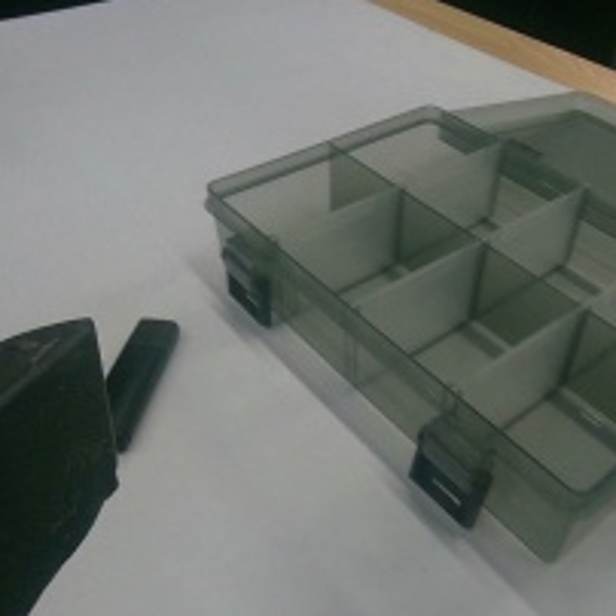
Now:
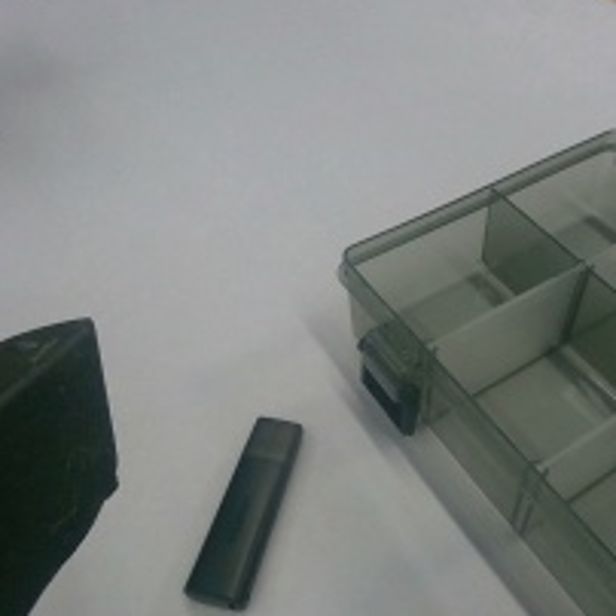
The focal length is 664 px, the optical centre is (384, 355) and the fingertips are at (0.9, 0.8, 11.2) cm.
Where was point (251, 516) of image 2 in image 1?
[131, 384]
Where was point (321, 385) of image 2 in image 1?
[197, 302]
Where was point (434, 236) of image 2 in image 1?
[287, 180]
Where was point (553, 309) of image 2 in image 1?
[380, 228]
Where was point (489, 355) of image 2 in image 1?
[330, 260]
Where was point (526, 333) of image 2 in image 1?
[358, 245]
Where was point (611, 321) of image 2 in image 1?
[437, 246]
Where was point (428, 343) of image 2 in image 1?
[272, 236]
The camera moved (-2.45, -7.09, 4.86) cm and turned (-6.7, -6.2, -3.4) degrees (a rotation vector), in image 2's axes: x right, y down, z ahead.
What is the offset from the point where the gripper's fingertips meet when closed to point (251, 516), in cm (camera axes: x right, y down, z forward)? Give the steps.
Match in image 1: (131, 384)
Lens distortion: small
Without the rotation = (131, 384) rotated by (6.7, 6.2, 3.4) degrees = (211, 294)
Shift in y = 294 - 516 = -222 px
Pixels from centre = 294 - 355 = -61 px
Depth = (focal length · move down - pixels from centre · move ahead) / shift = (664 · (-7.09) - (-61) · 4.86) / (-222) = (-4707.76 - (-296.46)) / (-222) = -4411.3 / (-222) = 19.9 cm
Right of the camera = (x - centre x) · depth / focal length = (251 - 384) · 19.9 / 664 = -4.0 cm
Down from the camera = (y - centre y) · depth / focal length = (516 - 355) · 19.9 / 664 = 4.8 cm
From the fingertips = (right, down, depth) - fingertips = (-4.0, 4.8, 19.9) - (0.9, 0.8, 11.2) = (-4.9, 4.0, 8.7) cm
Between the fingers? no
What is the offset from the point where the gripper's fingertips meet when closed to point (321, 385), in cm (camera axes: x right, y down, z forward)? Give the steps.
Match in image 1: (197, 302)
Lens distortion: small
Without the rotation = (197, 302) rotated by (6.7, 6.2, 3.4) degrees = (276, 216)
Shift in y = 216 - 385 = -169 px
Pixels from centre = 216 - 355 = -139 px
Depth = (focal length · move down - pixels from centre · move ahead) / shift = (664 · (-7.09) - (-139) · 4.86) / (-169) = (-4707.76 - (-675.54)) / (-169) = -4032.22 / (-169) = 23.9 cm
Right of the camera = (x - centre x) · depth / focal length = (321 - 384) · 23.9 / 664 = -2.3 cm
Down from the camera = (y - centre y) · depth / focal length = (385 - 355) · 23.9 / 664 = 1.1 cm
From the fingertips = (right, down, depth) - fingertips = (-2.3, 1.1, 23.9) - (0.9, 0.8, 11.2) = (-3.2, 0.3, 12.7) cm
Between the fingers? no
